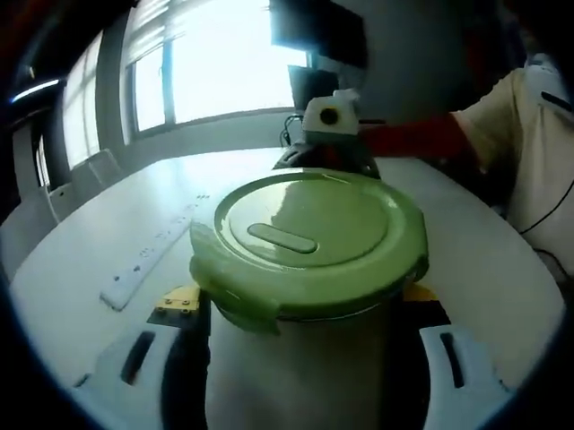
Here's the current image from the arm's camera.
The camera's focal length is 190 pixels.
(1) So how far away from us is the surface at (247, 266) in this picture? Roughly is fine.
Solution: About 3 in
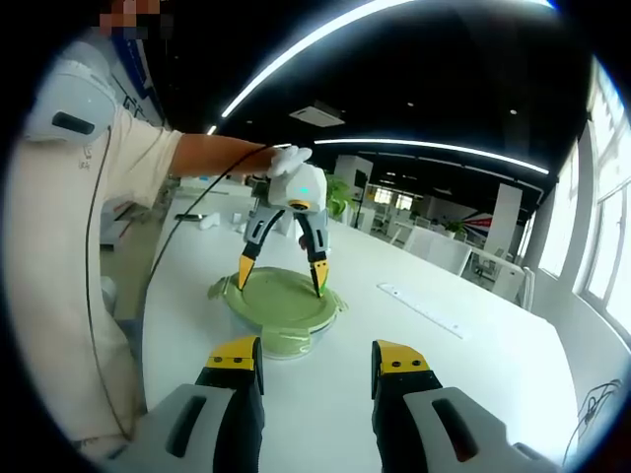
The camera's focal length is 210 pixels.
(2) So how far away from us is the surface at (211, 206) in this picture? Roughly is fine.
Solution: About 43 in
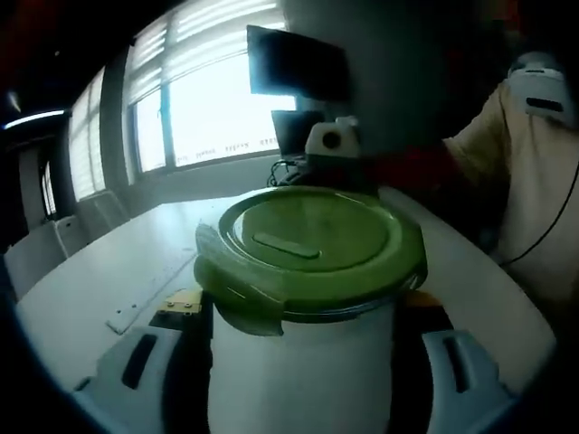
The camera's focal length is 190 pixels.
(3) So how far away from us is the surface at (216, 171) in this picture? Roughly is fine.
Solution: About 52 in
